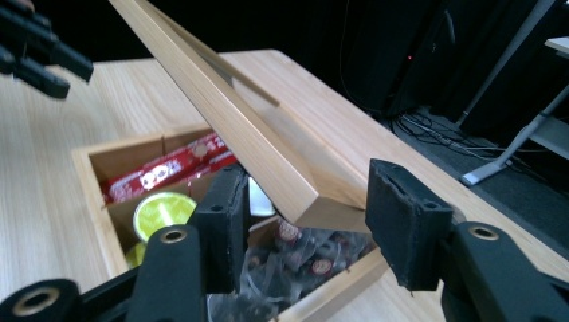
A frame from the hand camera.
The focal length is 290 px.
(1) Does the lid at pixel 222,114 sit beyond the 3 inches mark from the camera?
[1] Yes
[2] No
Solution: 1
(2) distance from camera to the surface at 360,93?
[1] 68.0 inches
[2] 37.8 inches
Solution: 1
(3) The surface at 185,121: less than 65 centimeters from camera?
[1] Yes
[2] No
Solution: 1
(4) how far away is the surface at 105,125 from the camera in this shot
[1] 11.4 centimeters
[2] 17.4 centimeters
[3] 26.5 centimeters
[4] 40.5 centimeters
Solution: 4
